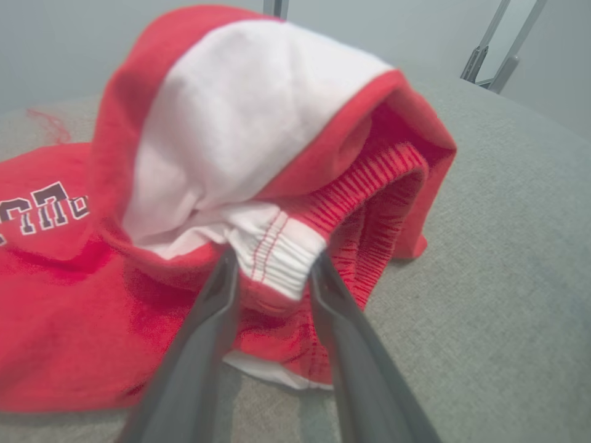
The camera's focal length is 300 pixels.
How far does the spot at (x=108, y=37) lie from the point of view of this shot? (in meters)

Maybe 0.487 m.

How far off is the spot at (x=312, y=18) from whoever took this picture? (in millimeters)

That's 700 mm.

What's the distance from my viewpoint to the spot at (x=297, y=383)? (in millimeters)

It's 119 mm away.

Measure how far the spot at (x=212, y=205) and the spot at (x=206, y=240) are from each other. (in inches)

The distance is about 0.5 in.

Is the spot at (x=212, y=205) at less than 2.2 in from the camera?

No.

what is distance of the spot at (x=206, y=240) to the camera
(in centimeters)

The depth is 10.2 cm.

